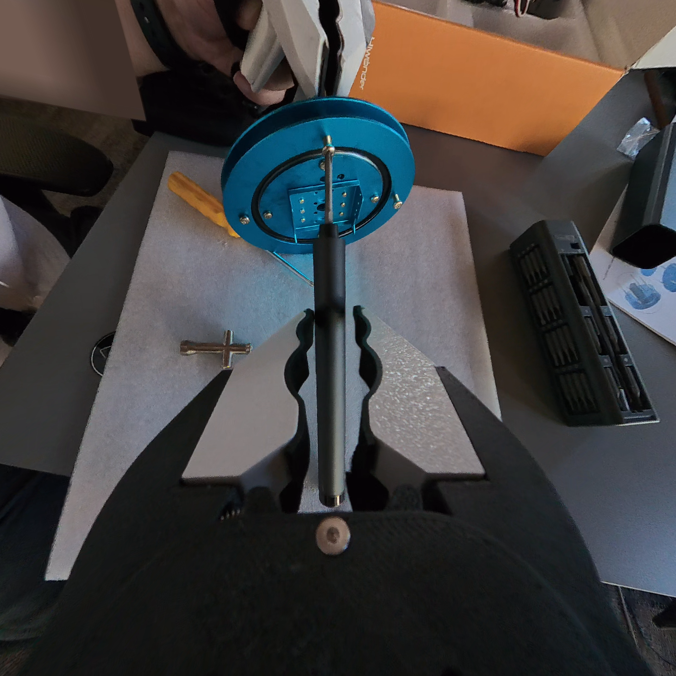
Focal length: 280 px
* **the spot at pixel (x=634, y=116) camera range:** 39.4 centimetres
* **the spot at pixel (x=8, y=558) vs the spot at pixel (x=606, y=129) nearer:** the spot at pixel (x=8, y=558)
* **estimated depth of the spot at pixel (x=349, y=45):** 14.9 centimetres
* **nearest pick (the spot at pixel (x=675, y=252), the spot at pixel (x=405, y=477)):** the spot at pixel (x=405, y=477)
